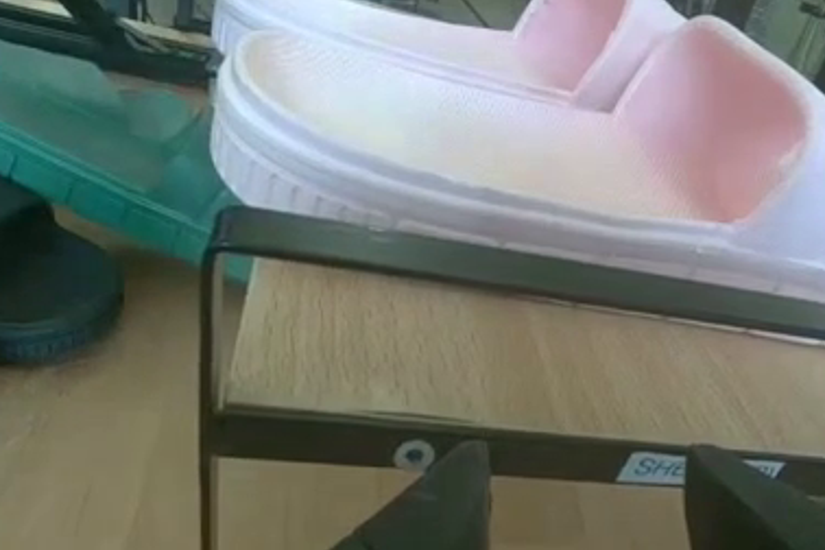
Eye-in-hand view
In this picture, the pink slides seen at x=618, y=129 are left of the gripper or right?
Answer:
Pretty sure it's right.
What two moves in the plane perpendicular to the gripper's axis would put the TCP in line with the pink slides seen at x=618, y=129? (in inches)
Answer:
Go 1.1 in right and 1.9 in up.
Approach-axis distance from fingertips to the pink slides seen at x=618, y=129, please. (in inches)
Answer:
The pink slides seen at x=618, y=129 are 5.8 in ahead.
